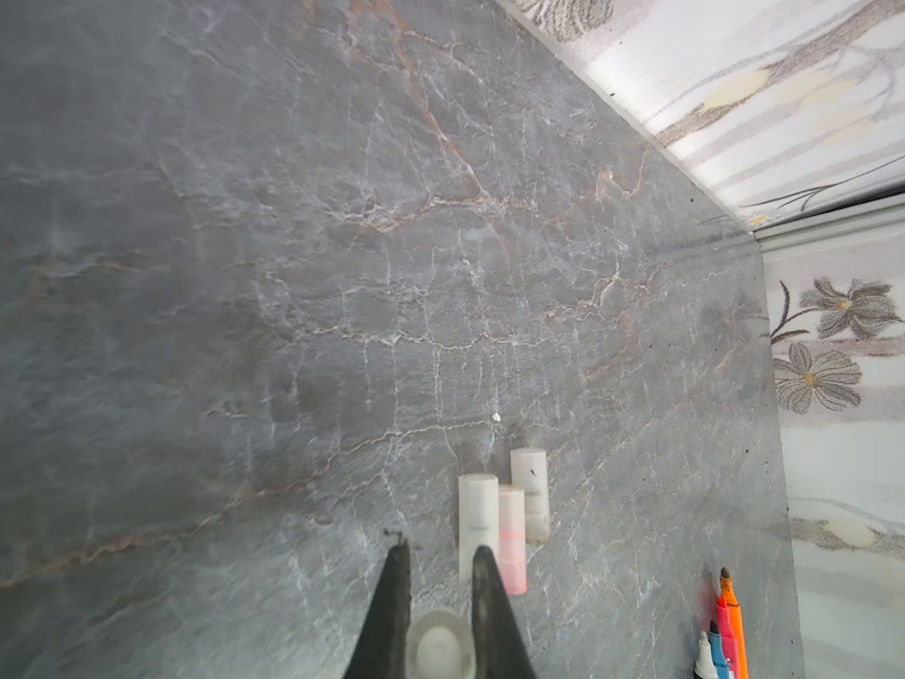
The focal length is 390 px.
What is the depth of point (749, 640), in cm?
37.1
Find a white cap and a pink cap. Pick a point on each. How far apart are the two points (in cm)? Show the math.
White cap: pixel (439, 664), depth ≈ 6.1 cm
Pink cap: pixel (512, 498), depth ≈ 15.4 cm
Difference across the image ≈ 3.0 cm
Depth difference = 15.4 - 6.1 = 9.3 cm
Straight-line distance = √(difference across the image² + depth difference²) = √(3.0² + 9.3²) = 9.8 cm
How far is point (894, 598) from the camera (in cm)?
51.8
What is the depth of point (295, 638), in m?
0.109
